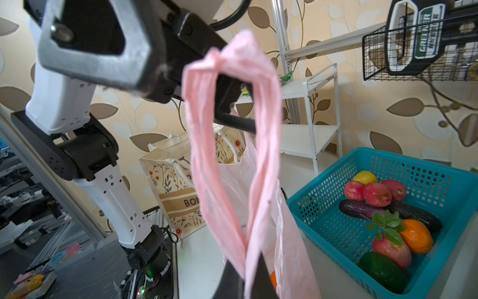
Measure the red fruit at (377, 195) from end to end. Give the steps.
Actual size ≈ 5.6 cm
Opposite edges: (377, 183), (377, 206)
Size in pixels = 206 - 183 = 23 px
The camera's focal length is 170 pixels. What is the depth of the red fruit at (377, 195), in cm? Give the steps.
Depth = focal length · actual size / size in pixels = 170 · 5.6 / 23 = 41.4 cm
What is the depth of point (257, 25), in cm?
73.4
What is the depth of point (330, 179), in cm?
49.7
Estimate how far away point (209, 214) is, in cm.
6.5
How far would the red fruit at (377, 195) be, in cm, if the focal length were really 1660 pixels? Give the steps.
Depth = focal length · actual size / size in pixels = 1660 · 5.6 / 23 = 404.2 cm
